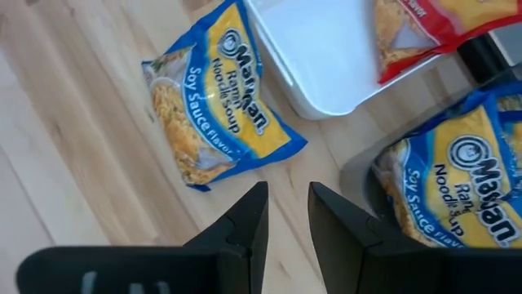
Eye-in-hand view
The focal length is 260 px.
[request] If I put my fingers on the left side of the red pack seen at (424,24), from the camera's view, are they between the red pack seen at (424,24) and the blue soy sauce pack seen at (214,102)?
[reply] Yes
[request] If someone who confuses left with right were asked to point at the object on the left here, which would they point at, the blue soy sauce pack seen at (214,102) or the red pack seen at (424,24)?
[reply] The red pack
